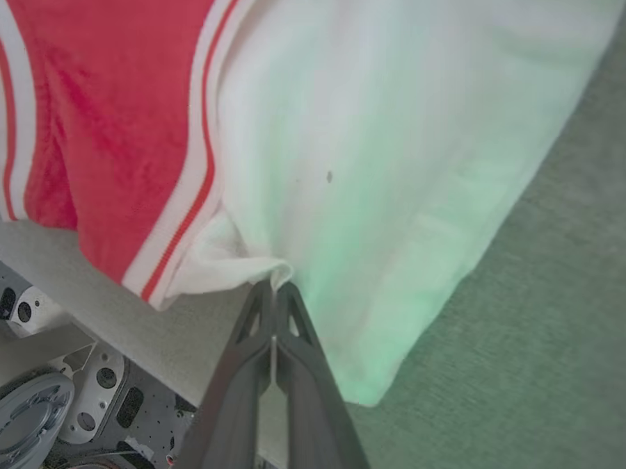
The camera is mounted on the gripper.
What's the distance from my viewpoint to pixel (33, 42) in centimetres? Digits only. 10.5
Tell me how far it is between the garment at (103, 119) and pixel (101, 247). Measure in centimetres. Digits only. 4.3
Tell me the distance between pixel (118, 246) and pixel (33, 42). Measure in centimetres. Digits only. 7.8
Roughly how far is pixel (55, 165) from pixel (5, 357) in the actual scene in centimetres? Digits only. 24.2
Report the point-to-point distance between pixel (92, 146) and pixel (28, 347). Measure in centimetres. Digits only. 26.4
